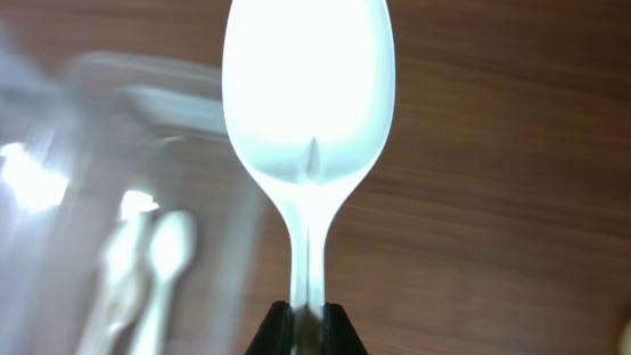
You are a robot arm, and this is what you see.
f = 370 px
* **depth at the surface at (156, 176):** 30.3 cm
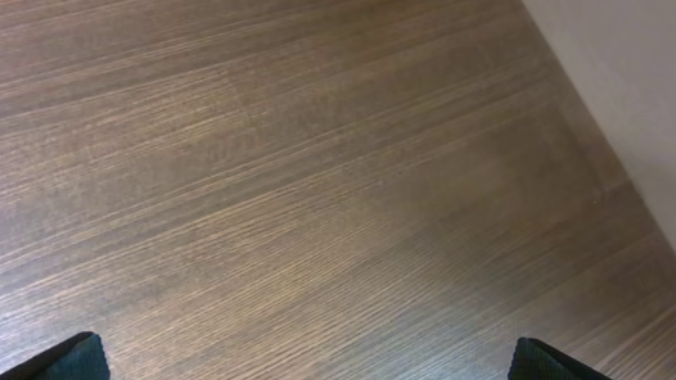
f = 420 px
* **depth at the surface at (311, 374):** 30.6 cm
